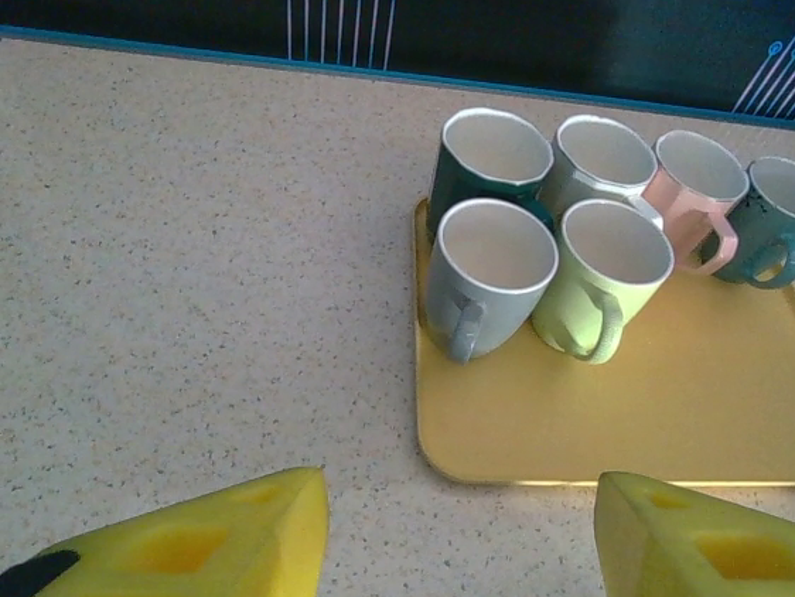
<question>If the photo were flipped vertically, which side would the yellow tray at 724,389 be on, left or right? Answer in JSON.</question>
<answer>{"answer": "right"}</answer>
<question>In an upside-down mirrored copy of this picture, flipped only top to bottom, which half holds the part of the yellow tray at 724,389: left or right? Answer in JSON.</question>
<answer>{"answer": "right"}</answer>
